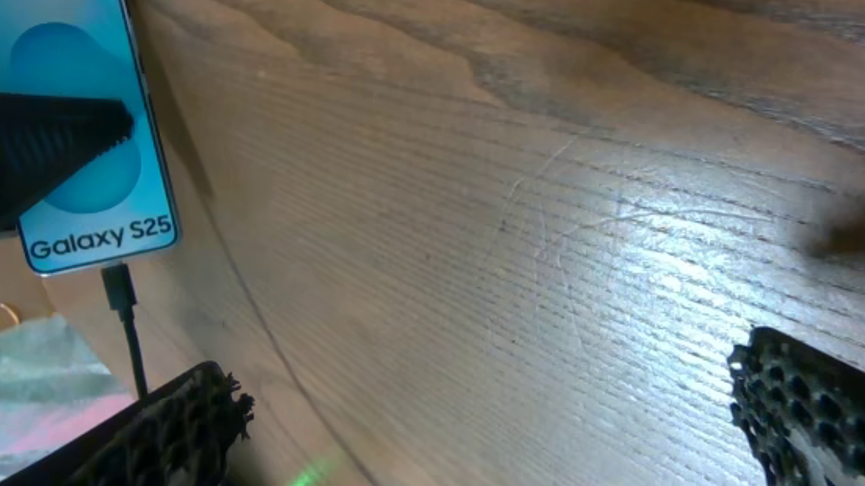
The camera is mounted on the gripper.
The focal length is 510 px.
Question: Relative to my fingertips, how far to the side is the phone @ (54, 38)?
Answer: Left 20.2 cm

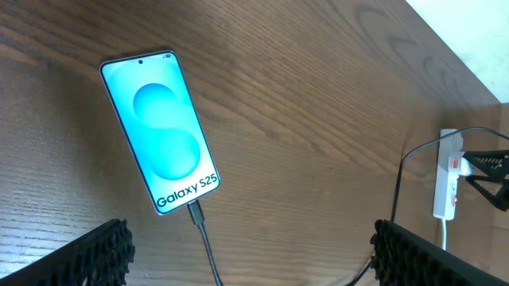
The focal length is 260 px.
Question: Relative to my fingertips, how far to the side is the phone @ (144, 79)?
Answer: Left 10.2 cm

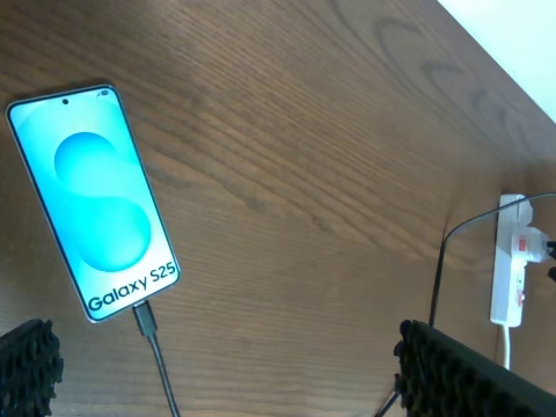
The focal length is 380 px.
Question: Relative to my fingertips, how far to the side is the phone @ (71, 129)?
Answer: Left 10.3 cm

